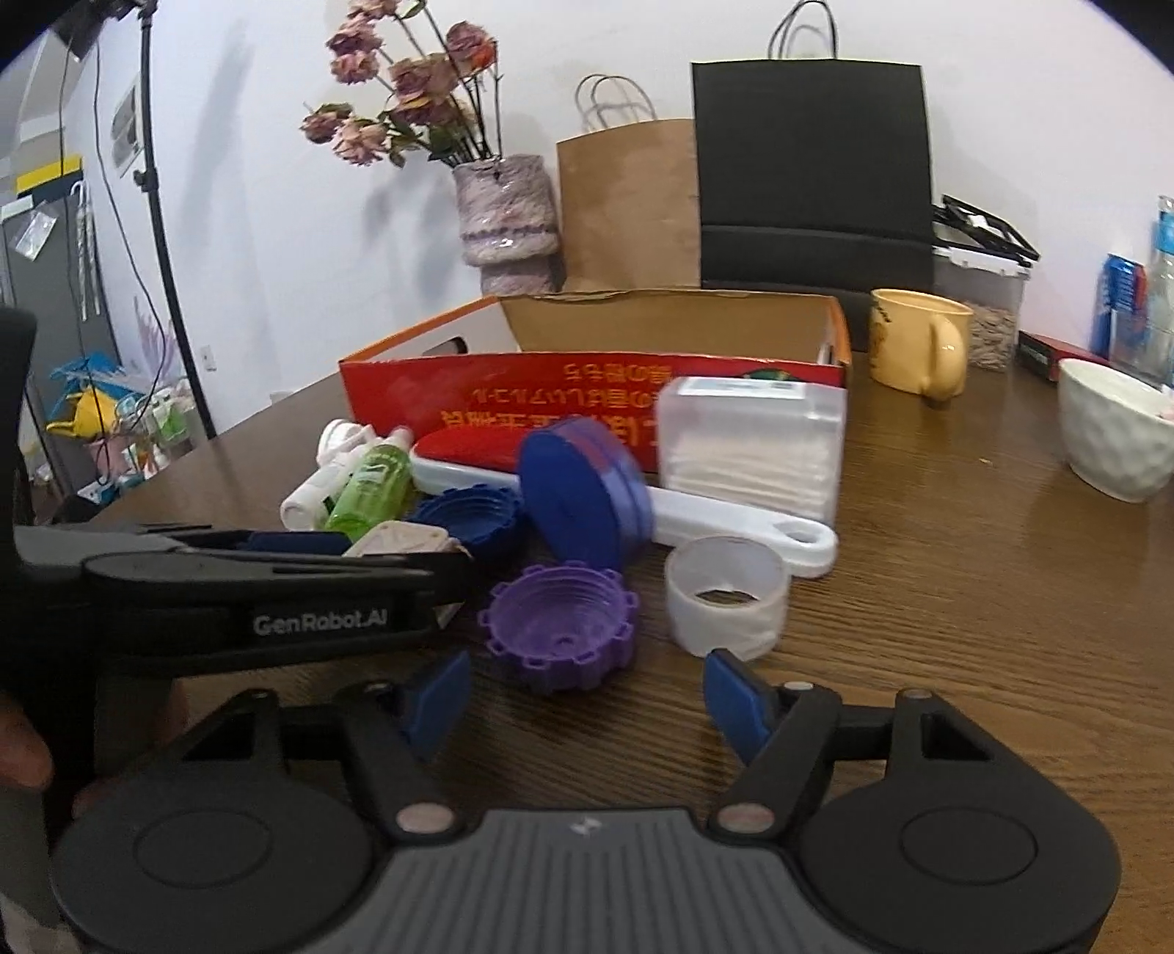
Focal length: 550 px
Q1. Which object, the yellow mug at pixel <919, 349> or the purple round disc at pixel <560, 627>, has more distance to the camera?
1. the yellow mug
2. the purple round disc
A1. 1

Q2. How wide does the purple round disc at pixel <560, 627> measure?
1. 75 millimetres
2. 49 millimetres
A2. 2

